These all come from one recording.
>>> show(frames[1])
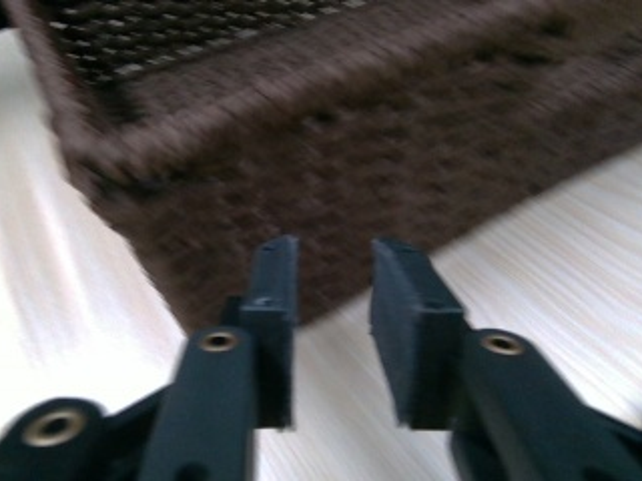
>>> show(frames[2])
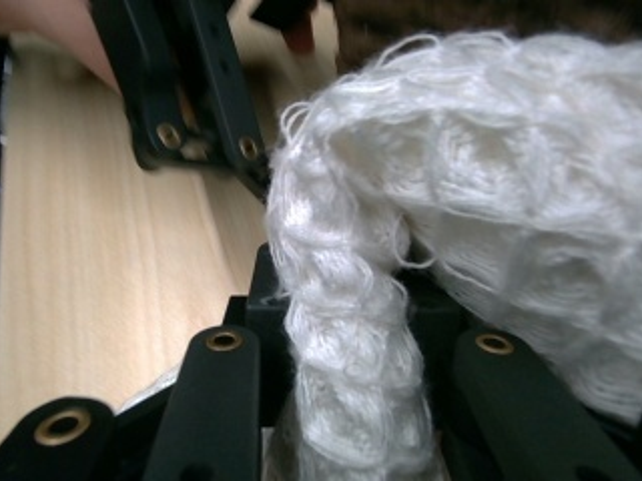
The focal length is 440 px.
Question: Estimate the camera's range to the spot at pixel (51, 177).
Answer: 17.5 centimeters

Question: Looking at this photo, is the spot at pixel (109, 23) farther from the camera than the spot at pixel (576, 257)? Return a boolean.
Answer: true

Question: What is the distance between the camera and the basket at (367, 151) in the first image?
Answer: 14.8 centimeters

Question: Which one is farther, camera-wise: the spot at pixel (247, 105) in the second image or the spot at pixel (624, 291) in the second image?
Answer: the spot at pixel (247, 105) in the second image

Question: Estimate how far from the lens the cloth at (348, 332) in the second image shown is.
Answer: 7.1 centimeters

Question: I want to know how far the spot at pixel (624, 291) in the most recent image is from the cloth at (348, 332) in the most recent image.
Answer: 4.4 centimeters

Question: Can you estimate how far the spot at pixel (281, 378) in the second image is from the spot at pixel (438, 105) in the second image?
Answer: 5.4 centimeters

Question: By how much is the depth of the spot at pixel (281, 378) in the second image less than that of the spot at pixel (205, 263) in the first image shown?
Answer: 6.4 centimeters

